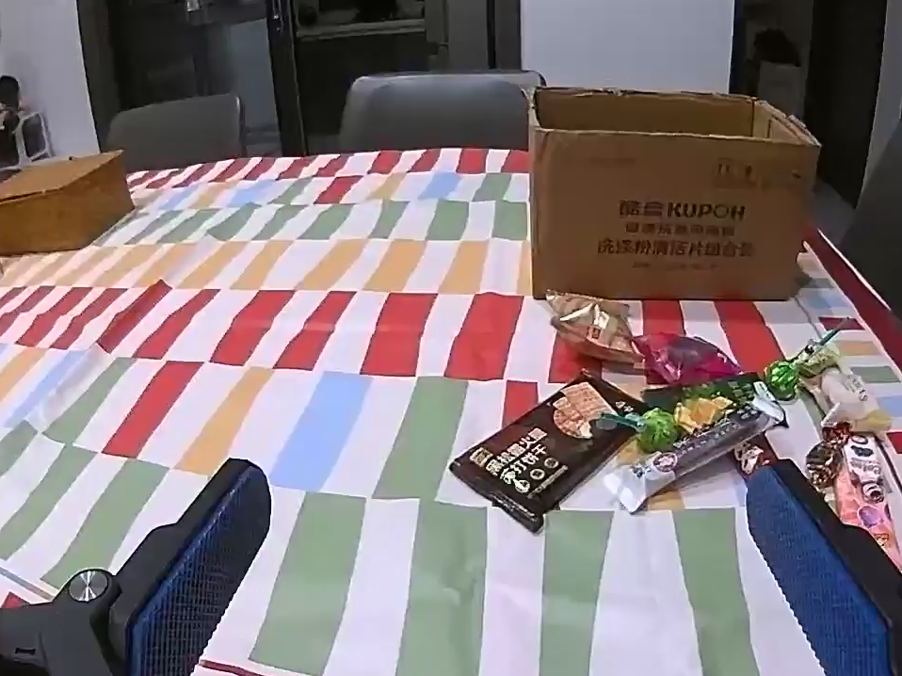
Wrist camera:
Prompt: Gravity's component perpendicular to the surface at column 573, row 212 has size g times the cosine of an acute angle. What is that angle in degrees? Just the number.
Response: 87

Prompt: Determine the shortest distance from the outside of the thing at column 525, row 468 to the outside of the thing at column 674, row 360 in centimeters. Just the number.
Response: 2.0

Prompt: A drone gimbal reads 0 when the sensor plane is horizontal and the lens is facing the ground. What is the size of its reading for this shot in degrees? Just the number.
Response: 56

